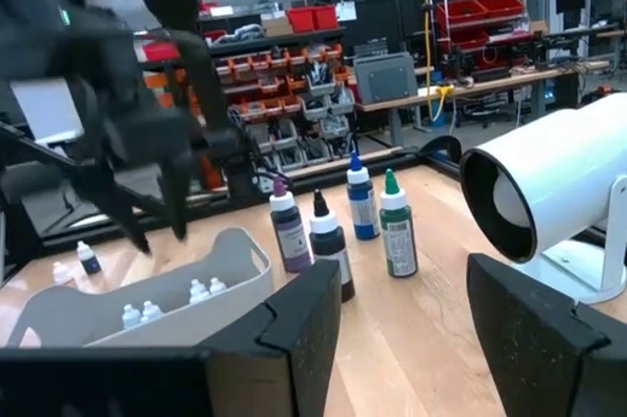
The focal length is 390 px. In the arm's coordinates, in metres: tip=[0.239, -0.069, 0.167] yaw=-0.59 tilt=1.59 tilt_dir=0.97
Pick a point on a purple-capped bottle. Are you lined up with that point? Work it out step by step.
Purple-capped bottle: at (286, 215)
Going straight down, the gripper lands: below the image
Gap right in the image ≈ -0.122 m
Gap up in the image ≈ 0.331 m
Image right, in the arm's axes = (cos(yaw), sin(yaw)) = (cos(-0.59), sin(-0.59)) = (0.831, -0.556)
Image up, in the arm's axes = (-sin(yaw), cos(yaw)) = (0.556, 0.831)
Move = gap right × image right + gap up × image up = -0.122 × (0.831, -0.556) + 0.331 × (0.556, 0.831) = (0.083, 0.343) m
Target = tip + move = (0.239, -0.069) + (0.083, 0.343) = (0.322, 0.274) m
Length of the move = √(0.083² + 0.343²) = 0.353 m
Lined up (within 0.02 m)? 0.353 ≥ 0.02, so no
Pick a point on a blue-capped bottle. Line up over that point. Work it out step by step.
Blue-capped bottle: at (361, 195)
Going straight down, the gripper lands: below the image
Gap right in the image ≈ -0.035 m
Gap up in the image ≈ 0.389 m
Image right, in the arm's axes = (cos(yaw), sin(yaw)) = (cos(-0.59), sin(-0.59)) = (0.831, -0.556)
Image up, in the arm's axes = (-sin(yaw), cos(yaw)) = (0.556, 0.831)
Move = gap right × image right + gap up × image up = -0.035 × (0.831, -0.556) + 0.389 × (0.556, 0.831) = (0.187, 0.343) m
Target = tip + move = (0.239, -0.069) + (0.187, 0.343) = (0.426, 0.274) m
Length of the move = √(0.187² + 0.343²) = 0.391 m
Already lined up (within 0.02 m)? 0.391 ≥ 0.02, so no
